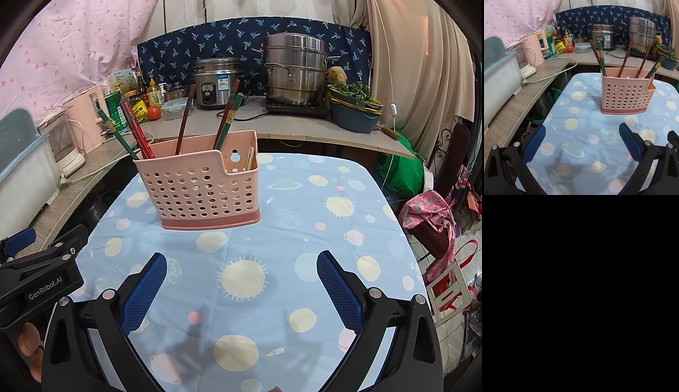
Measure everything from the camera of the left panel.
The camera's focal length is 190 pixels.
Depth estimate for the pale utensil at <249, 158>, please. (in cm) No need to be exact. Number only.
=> 30
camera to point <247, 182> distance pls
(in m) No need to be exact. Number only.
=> 0.27
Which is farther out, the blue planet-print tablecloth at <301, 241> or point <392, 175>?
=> point <392, 175>
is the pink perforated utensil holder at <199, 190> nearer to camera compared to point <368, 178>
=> yes
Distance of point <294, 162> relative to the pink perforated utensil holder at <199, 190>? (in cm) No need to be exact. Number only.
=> 30
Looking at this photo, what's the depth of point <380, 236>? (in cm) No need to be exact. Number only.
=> 27
